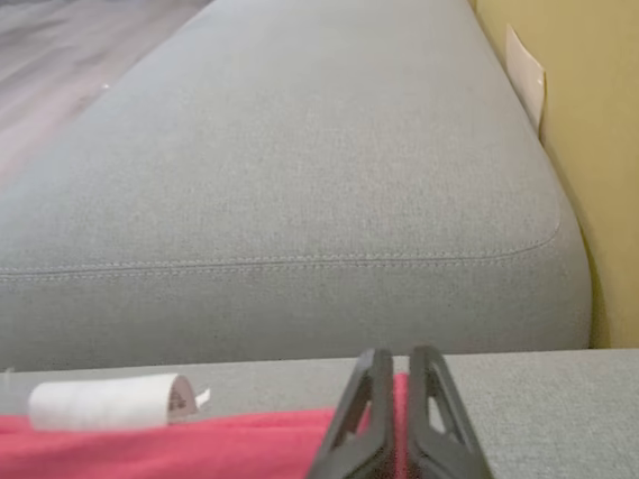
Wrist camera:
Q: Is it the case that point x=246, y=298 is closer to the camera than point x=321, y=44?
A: Yes
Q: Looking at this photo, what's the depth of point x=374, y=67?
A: Approximately 70.3 cm
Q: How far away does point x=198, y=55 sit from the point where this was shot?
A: Approximately 81.5 cm
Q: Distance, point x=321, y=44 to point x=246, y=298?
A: Approximately 48.7 cm
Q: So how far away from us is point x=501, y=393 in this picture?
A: Approximately 25.7 cm
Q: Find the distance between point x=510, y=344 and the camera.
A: Approximately 42.2 cm
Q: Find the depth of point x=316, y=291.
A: Approximately 42.8 cm
